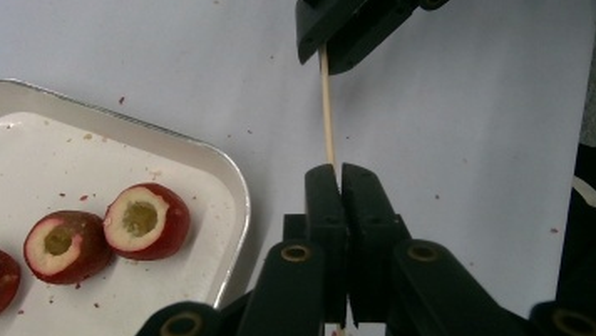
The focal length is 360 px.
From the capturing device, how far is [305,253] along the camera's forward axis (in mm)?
70

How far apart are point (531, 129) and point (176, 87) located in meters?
0.168

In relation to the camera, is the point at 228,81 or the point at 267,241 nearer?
the point at 267,241

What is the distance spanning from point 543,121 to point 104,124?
198 millimetres

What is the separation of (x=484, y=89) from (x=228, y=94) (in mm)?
122

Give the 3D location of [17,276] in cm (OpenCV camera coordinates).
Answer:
(-11.5, 4.5, 14.7)

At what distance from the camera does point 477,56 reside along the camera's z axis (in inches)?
6.94

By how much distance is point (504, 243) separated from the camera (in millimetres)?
150

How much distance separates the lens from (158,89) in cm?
17.9

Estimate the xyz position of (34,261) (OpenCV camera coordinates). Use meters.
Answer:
(-0.098, 0.035, 0.134)

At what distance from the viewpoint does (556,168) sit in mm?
158

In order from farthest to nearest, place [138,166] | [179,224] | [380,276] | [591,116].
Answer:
1. [591,116]
2. [138,166]
3. [179,224]
4. [380,276]

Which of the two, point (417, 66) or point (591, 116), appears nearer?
point (417, 66)

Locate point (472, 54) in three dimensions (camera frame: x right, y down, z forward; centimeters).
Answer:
(8.5, -5.5, 17.6)

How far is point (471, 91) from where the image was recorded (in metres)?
0.171

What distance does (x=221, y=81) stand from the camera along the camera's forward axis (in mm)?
179

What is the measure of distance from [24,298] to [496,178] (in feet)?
0.675

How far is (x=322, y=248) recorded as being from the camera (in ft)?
0.232

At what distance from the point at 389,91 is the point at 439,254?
0.119 meters

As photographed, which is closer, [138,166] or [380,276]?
[380,276]

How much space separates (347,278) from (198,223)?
0.301 feet

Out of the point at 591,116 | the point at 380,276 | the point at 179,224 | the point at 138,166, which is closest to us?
the point at 380,276

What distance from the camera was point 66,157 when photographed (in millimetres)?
166
